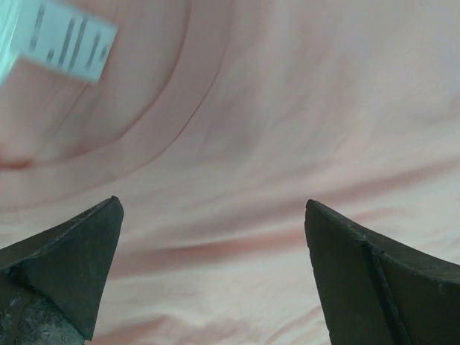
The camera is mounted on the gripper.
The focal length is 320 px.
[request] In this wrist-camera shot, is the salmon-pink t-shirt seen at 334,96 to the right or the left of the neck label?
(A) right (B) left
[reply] (A) right
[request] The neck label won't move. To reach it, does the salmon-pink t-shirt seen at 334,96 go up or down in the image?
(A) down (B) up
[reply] (B) up
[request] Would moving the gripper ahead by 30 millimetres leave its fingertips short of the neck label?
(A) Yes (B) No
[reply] (A) Yes
